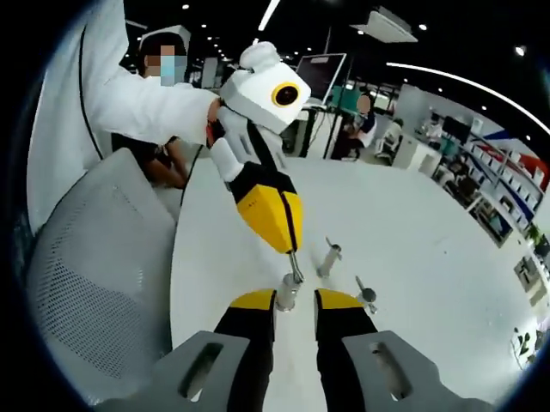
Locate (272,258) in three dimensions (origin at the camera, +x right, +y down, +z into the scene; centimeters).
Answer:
(-1.9, 7.4, 27.2)

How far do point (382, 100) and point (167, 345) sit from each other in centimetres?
591.8

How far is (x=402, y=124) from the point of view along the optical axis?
3.162m

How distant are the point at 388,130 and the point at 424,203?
2979mm

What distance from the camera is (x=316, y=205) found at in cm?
40.2

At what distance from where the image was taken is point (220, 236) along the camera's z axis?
0.289 m

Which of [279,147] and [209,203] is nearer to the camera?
[279,147]

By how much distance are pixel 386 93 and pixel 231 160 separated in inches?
229.74

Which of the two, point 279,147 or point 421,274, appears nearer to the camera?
point 279,147

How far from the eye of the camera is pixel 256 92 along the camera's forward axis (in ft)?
0.444

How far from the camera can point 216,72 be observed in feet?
10.803

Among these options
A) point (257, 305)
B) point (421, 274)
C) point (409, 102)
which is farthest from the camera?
point (409, 102)

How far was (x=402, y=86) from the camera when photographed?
3.562m

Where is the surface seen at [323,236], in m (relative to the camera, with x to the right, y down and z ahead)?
(0.069, 0.048, 0.327)

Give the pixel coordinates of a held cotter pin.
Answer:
(295, 269)

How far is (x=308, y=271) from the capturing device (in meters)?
0.262

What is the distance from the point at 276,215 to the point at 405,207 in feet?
1.668

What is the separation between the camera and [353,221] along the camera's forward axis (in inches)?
14.83
